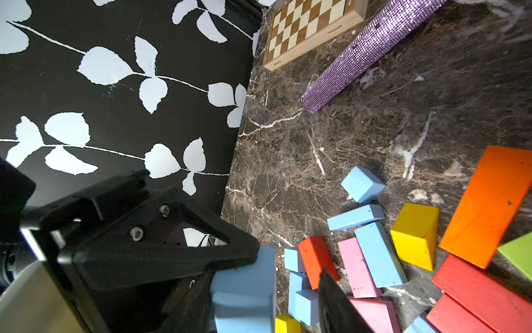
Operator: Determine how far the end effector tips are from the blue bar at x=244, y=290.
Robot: about 14 millimeters
